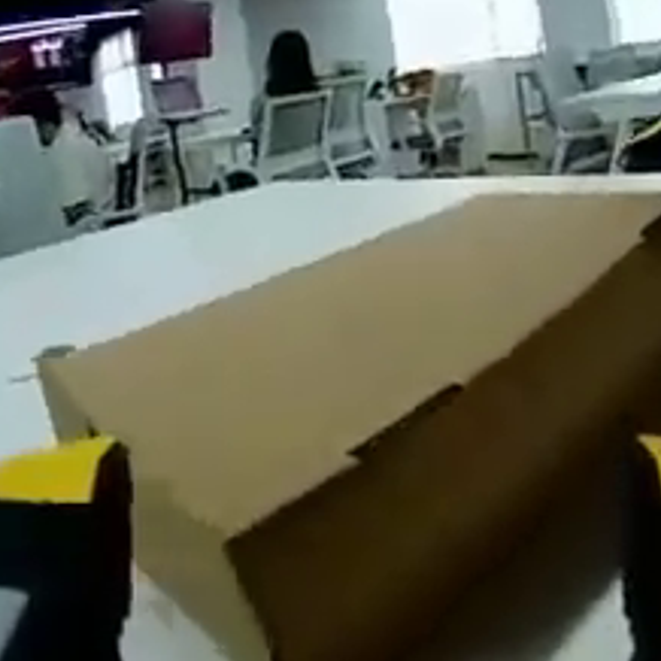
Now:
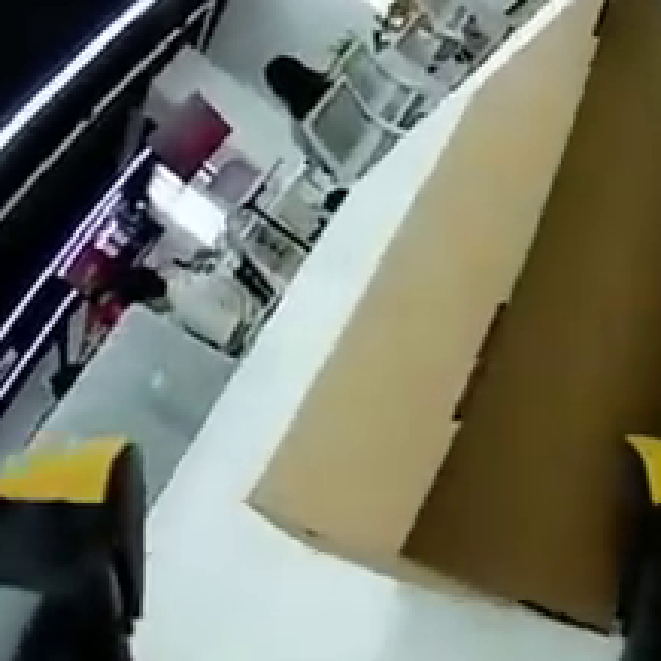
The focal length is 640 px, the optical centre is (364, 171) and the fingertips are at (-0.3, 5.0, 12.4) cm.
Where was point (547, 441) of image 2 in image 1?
[396, 533]
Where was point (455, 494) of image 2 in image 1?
[309, 522]
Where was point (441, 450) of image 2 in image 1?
[321, 473]
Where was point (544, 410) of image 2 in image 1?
[411, 503]
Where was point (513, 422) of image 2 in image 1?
[385, 496]
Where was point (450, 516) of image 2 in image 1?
[283, 540]
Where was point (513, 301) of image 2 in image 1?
[465, 389]
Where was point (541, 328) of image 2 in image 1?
[456, 431]
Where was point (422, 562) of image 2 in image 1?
[232, 564]
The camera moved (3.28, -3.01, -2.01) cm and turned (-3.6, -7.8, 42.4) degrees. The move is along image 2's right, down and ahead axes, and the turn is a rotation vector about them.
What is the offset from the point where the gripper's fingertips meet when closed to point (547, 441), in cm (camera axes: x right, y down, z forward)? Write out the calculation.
Match in image 1: (396, 533)
Lens distortion: significant, but it mostly cancels in the depth
Corrected for the turn = (396, 533) rotated by (3.6, 7.8, -42.4) degrees = (701, 352)
Parallax in x = 701 - 547 = 154 px
Pixels from centre = 701 - 364 = 337 px
Depth = (focal length * move right - pixels from centre * move ahead) / parallax = (640 * 3.28 - 337 * (-2.01)) / 154 = (2099.2 - (-677.37)) / 154 = 2776.57 / 154 = 18.0 cm
Right of the camera: about 5.7 cm
Down from the camera: about 8.4 cm
From the fingertips = (right, down, depth) - fingertips = (5.7, 8.4, 18.0) - (-0.3, 5.0, 12.4) = (6.0, 3.4, 5.6) cm
Is that point where the fingertips would close? no
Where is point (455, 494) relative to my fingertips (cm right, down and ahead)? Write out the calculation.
Match in image 1: (309, 522)
Lens distortion: significant, but it mostly cancels in the depth
Corrected for the turn = (309, 522) rotated by (3.6, 7.8, -42.4) degrees = (624, 398)
Parallax in x = 624 - 455 = 169 px
Pixels from centre = 624 - 364 = 260 px
Depth = (focal length * move right - pixels from centre * move ahead) / parallax = (640 * 3.28 - 260 * (-2.01)) / 169 = (2099.2 - (-522.6)) / 169 = 2621.8 / 169 = 15.5 cm
Right of the camera: about 2.4 cm
Down from the camera: about 8.7 cm
From the fingertips = (right, down, depth) - fingertips = (2.4, 8.7, 15.5) - (-0.3, 5.0, 12.4) = (2.7, 3.7, 3.1) cm
Is that point where the fingertips would close? no
